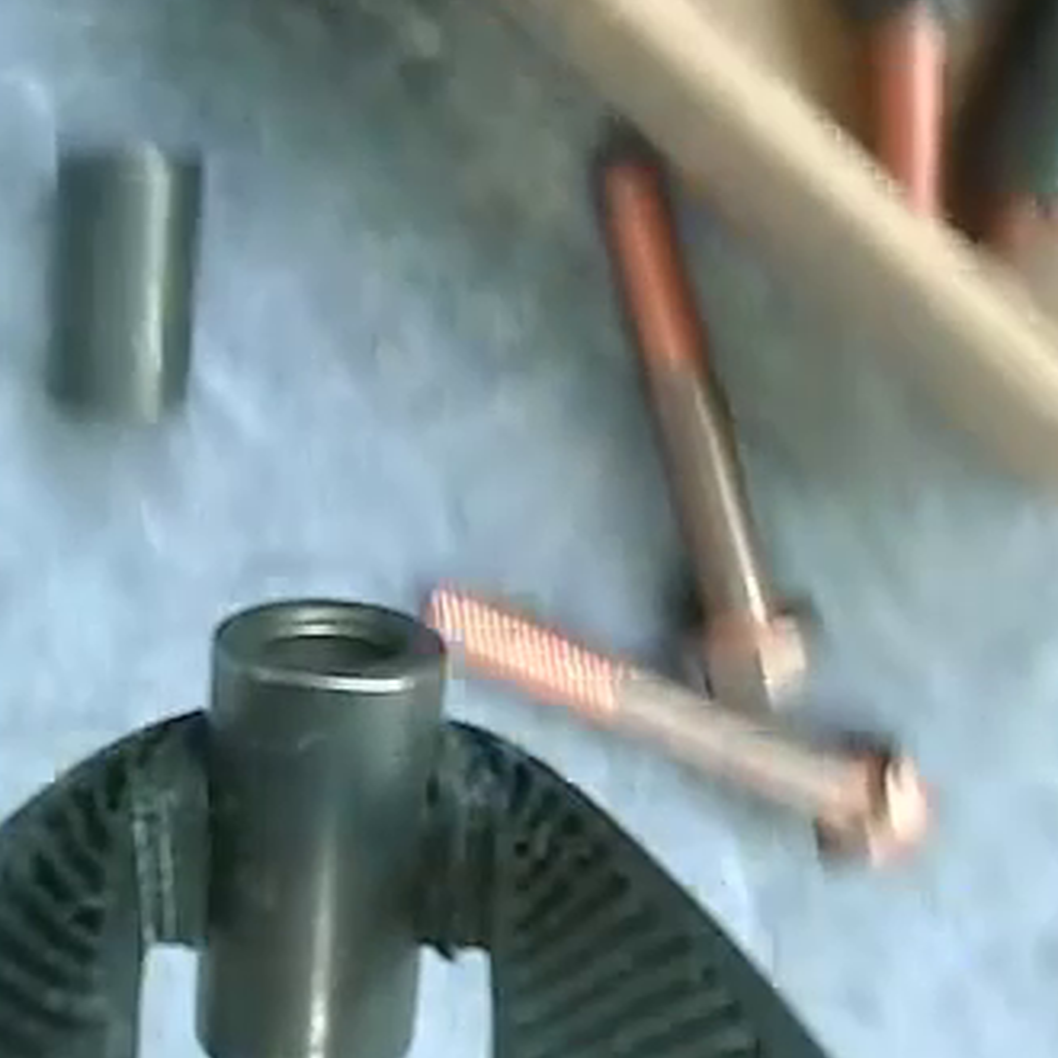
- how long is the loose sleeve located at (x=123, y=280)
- approximately 33 millimeters
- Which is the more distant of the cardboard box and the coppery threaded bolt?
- the coppery threaded bolt
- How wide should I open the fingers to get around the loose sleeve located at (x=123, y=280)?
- approximately 19 millimeters
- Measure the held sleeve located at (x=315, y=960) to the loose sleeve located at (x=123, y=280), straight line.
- approximately 95 millimeters
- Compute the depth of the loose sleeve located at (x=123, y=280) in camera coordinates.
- approximately 176 millimeters
